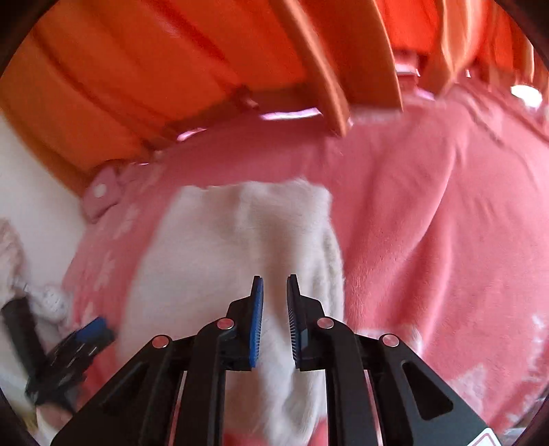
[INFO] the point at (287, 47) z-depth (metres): 0.248
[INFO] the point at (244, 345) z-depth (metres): 0.074
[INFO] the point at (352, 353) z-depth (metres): 0.060
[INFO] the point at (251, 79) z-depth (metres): 0.328
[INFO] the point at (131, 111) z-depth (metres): 0.372
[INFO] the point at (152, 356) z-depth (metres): 0.058
